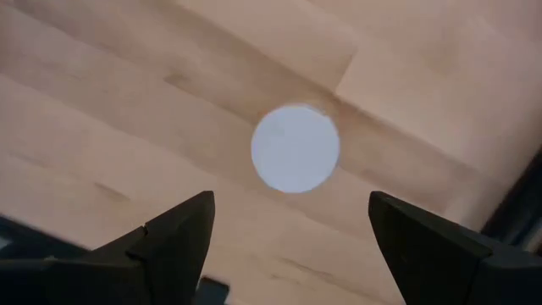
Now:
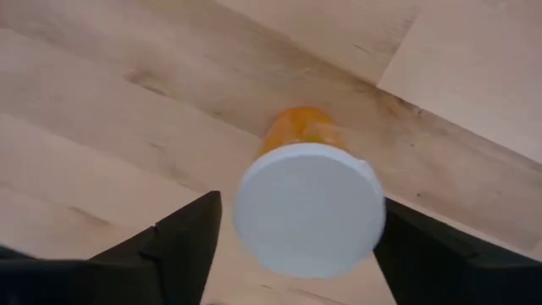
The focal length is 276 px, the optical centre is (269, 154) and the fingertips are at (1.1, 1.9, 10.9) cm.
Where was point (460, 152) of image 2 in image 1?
[389, 141]
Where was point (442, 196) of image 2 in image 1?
[380, 173]
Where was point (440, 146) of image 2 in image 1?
[376, 137]
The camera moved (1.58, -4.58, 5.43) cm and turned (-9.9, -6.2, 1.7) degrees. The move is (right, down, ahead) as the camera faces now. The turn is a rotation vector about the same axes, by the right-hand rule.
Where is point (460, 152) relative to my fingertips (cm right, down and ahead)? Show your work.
Same point in image 1: (389, 141)
Lens distortion: small
With the camera's turn undone = (389, 141) rotated by (9.9, 6.2, -1.7) degrees = (429, 86)
Disparity in y = 86 − 152 = -66 px
Pixels from centre = 86 − 154 = -68 px
Depth = (focal length × move down − pixels from centre × move ahead) / disparity = (276 × (-4.58) − (-68) × 5.43) / (-66) = (-1264.08 − (-369.24)) / (-66) = -894.84 / (-66) = 13.6 cm
Right of the camera ≈ 9.6 cm
Down from the camera ≈ -0.1 cm
Offset = (right, down, depth) − fingertips = (9.6, -0.1, 13.6) − (1.1, 1.9, 10.9) = (8.5, -2.0, 2.7) cm
Would the fingertips close on that exact spot? no
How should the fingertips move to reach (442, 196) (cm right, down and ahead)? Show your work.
Same point in image 1: (380, 173)
Lens distortion: small
With the camera's turn undone = (380, 173) rotated by (9.9, 6.2, -1.7) degrees = (417, 121)
Disparity in y = 121 − 196 = -75 px
Pixels from centre = 121 − 154 = -33 px
Depth = (focal length × move down − pixels from centre × move ahead) / disparity = (276 × (-4.58) − (-33) × 5.43) / (-75) = (-1264.08 − (-179.19)) / (-75) = -1084.89 / (-75) = 14.5 cm
Right of the camera = (x − centre x) × depth / focal length = (442 − 269) × 14.5 / 276 = 9.1 cm
Down from the camera = (y − centre y) × depth / focal length = (196 − 154) × 14.5 / 276 = 2.2 cm
Offset = (right, down, depth) − fingertips = (9.1, 2.2, 14.5) − (1.1, 1.9, 10.9) = (8.0, 0.3, 3.6) cm
Would the fingertips close on that exact spot? no
